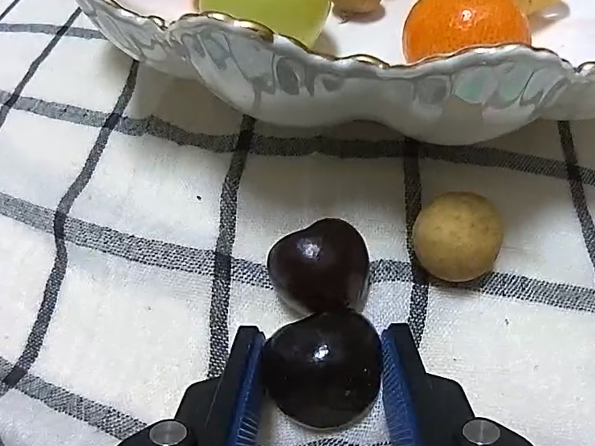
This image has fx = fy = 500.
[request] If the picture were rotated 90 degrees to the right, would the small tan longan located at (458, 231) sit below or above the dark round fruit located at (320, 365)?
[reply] below
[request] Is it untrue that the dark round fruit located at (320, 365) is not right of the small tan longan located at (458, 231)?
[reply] no
